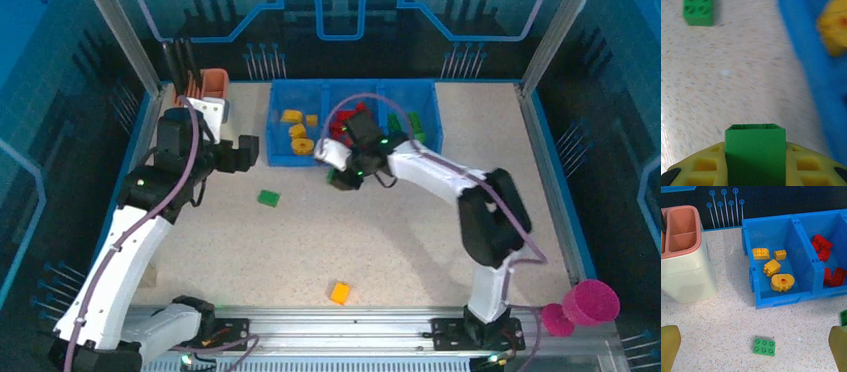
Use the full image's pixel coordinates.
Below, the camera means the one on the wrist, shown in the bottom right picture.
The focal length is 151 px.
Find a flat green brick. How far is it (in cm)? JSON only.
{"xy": [764, 346], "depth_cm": 34.5}
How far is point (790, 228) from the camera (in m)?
0.436
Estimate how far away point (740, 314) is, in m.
0.401
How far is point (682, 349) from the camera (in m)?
0.358
